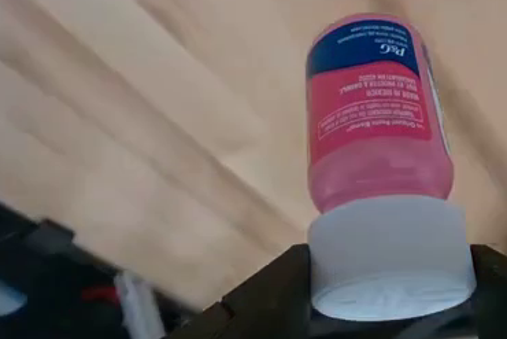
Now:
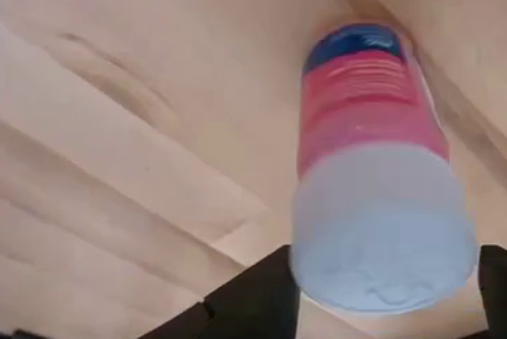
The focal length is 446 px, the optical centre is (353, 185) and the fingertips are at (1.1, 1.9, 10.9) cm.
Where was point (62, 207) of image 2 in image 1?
[104, 111]
